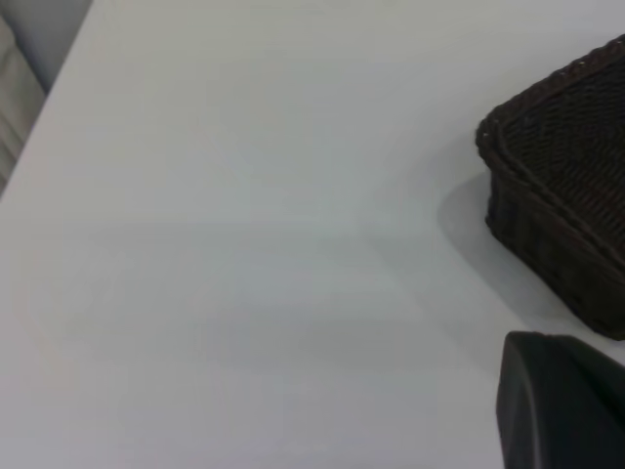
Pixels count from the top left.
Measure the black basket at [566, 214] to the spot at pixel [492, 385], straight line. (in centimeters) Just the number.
13.4
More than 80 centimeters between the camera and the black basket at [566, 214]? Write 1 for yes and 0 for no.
0
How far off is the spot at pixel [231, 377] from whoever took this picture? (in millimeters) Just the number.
433
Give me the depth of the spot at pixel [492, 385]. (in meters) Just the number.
0.430
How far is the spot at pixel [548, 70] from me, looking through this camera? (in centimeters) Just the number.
60.0
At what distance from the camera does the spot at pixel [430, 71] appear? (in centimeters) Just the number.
60.1
